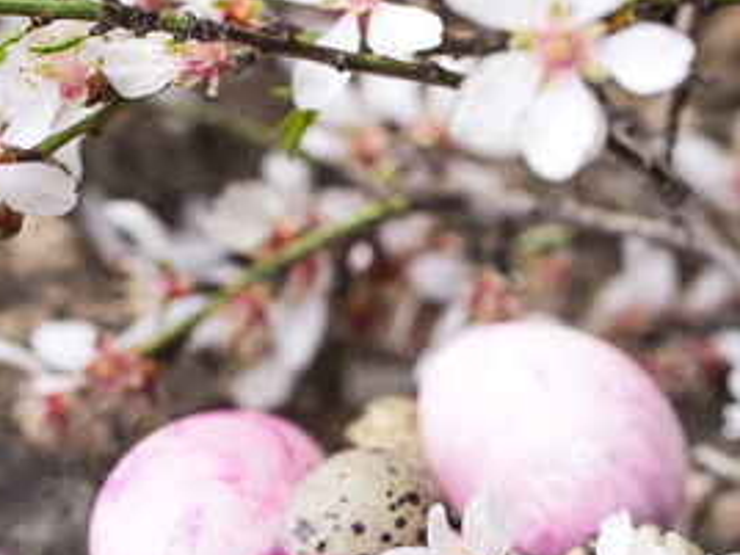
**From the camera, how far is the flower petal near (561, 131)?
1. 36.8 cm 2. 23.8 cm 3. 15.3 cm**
1.

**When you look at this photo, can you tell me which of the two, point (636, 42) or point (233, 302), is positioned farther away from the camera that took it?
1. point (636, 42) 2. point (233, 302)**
2.

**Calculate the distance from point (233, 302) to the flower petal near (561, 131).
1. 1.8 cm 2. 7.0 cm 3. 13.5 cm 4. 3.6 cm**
3.

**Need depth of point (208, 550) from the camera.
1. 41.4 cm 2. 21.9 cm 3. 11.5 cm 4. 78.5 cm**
1.

